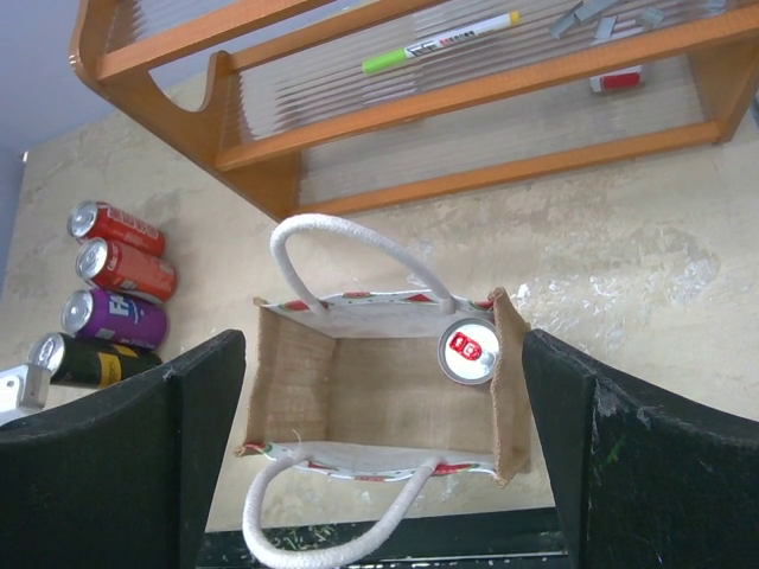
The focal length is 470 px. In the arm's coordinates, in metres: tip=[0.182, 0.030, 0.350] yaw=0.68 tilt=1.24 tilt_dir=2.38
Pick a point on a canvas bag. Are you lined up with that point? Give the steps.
Canvas bag: at (354, 400)
Where the gripper would land if lowered vertically: (487, 396)
Gap right in the image ≈ -0.171 m
Gap up in the image ≈ 0.017 m
Image right, in the arm's axes = (cos(yaw), sin(yaw)) = (cos(0.68), sin(0.68)) = (0.778, 0.629)
Image up, in the arm's axes = (-sin(yaw), cos(yaw)) = (-0.629, 0.778)
Move = gap right · image right + gap up · image up = -0.171 · (0.778, 0.629) + 0.017 · (-0.629, 0.778) = (-0.144, -0.094) m
Target = tip + move = (0.182, 0.030) + (-0.144, -0.094) = (0.038, -0.064) m
Distance to move = √((-0.144)² + (-0.094)²) = 0.172 m
Lined up (within 0.02 m)? 0.172 ≥ 0.02, so no
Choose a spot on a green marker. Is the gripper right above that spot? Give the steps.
Green marker: at (452, 38)
Where the gripper would land if lowered vertically: (487, 396)
Gap right in the image ≈ -0.005 m
Gap up in the image ≈ 0.301 m
Image right, in the arm's axes = (cos(yaw), sin(yaw)) = (cos(0.68), sin(0.68)) = (0.778, 0.629)
Image up, in the arm's axes = (-sin(yaw), cos(yaw)) = (-0.629, 0.778)
Move = gap right · image right + gap up · image up = -0.005 · (0.778, 0.629) + 0.301 · (-0.629, 0.778) = (-0.193, 0.231) m
Target = tip + move = (0.182, 0.030) + (-0.193, 0.231) = (-0.011, 0.261) m
Distance to move = √((-0.193)² + 0.231²) = 0.301 m
Lined up (within 0.02 m)? 0.301 ≥ 0.02, so no
